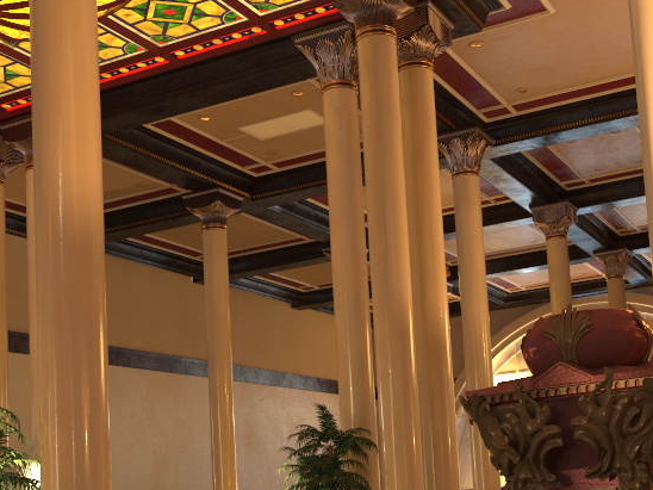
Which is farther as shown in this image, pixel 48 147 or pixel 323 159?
pixel 323 159

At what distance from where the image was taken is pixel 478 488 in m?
12.5

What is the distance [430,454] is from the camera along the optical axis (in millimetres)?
9301

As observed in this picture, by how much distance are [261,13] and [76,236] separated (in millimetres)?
5910

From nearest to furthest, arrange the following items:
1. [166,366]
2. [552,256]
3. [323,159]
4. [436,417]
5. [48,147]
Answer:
[48,147], [436,417], [323,159], [552,256], [166,366]

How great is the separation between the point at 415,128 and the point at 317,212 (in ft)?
25.2

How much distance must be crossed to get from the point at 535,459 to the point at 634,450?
215 mm

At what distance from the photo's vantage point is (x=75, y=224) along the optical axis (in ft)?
18.0

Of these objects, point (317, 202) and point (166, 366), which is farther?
point (166, 366)

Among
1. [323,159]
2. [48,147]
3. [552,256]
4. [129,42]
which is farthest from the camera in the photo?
[552,256]

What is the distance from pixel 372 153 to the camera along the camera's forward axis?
9263 millimetres

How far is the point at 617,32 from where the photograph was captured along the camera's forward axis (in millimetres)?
11736

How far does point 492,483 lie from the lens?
12509 mm

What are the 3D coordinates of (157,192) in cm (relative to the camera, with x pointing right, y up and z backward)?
(-257, 76, -1641)

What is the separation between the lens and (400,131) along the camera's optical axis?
9.39 m

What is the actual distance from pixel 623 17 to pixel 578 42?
26.6 inches

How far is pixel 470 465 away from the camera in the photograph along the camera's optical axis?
25972mm

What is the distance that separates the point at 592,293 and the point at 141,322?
443 inches

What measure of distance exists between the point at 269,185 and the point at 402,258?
708 cm

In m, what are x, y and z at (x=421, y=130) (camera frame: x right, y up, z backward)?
(0.90, 1.07, -10.04)

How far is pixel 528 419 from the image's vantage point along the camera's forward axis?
2156mm

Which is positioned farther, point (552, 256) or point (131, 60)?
point (552, 256)

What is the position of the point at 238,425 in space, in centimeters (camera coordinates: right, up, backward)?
(-178, -378, -2163)
